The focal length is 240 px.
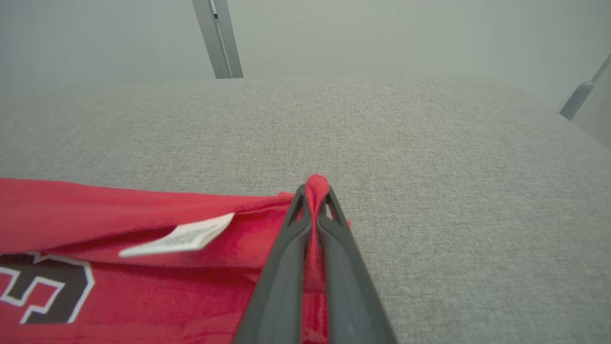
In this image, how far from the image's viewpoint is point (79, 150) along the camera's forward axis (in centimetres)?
21.0

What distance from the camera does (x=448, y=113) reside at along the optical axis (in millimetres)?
244

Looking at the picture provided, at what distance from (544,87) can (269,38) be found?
29.26 inches

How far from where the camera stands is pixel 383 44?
56.2 centimetres

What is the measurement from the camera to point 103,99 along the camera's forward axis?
29.4cm

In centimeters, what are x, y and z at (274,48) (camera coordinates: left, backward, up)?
(7.8, -58.1, 30.3)

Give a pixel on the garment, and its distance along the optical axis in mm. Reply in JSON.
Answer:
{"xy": [142, 286], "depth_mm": 121}

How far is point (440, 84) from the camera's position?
0.304 metres

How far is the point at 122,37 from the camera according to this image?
572mm

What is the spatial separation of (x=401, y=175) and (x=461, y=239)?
0.188ft

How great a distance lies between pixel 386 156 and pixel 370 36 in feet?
1.570

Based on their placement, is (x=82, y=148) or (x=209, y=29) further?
(x=209, y=29)

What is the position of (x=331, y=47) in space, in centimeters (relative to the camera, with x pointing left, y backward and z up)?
(-6.4, -57.3, 30.1)

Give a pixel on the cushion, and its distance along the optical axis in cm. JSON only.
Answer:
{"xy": [407, 146], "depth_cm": 20.2}

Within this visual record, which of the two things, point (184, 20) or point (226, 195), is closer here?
point (226, 195)

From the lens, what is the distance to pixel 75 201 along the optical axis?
5.94 inches

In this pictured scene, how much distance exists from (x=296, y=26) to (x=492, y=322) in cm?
60.8

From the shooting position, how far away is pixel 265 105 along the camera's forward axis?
0.260 meters

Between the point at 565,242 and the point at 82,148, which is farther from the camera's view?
the point at 82,148
